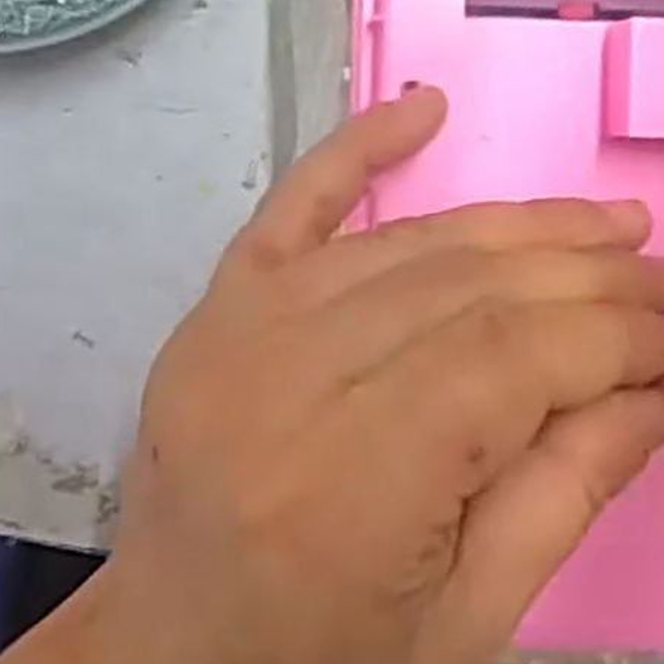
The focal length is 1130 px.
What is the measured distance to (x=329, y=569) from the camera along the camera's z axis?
0.171 meters

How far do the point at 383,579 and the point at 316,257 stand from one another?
62 mm

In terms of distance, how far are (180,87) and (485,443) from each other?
0.151 meters

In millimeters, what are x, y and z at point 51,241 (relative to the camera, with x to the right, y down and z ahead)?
(-74, -24, 292)

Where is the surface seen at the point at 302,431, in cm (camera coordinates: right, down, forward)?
(-0.5, 1.5, 17.4)

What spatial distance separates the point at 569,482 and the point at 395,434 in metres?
0.041

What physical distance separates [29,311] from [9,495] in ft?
0.163

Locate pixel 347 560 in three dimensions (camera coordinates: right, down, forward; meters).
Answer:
(0.002, 0.033, 0.171)

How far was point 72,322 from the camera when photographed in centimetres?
29.7

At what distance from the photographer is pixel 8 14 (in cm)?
26.4

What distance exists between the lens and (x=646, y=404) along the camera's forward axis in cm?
20.1

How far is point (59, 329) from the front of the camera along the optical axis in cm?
29.7

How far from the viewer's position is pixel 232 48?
0.940 ft

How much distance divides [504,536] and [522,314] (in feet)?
0.127

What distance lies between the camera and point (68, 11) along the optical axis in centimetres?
26.6

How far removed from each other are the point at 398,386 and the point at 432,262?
3.1cm

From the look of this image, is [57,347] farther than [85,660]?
Yes

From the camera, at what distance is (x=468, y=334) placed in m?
0.182

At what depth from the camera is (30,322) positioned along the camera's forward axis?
295 millimetres

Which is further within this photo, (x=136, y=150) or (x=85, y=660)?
(x=136, y=150)

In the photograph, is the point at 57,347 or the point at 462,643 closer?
the point at 462,643
